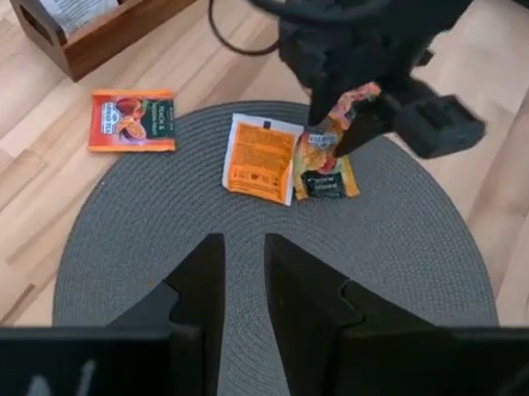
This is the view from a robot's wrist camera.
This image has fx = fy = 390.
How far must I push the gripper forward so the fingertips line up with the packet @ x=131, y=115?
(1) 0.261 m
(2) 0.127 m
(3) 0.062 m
(1)
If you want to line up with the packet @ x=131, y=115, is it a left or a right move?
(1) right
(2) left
(2)
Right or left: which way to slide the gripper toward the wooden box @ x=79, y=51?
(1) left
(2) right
(1)
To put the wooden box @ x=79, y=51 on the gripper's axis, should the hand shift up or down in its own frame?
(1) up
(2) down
(1)
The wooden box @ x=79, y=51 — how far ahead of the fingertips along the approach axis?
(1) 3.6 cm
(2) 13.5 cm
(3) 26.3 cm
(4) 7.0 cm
(3)
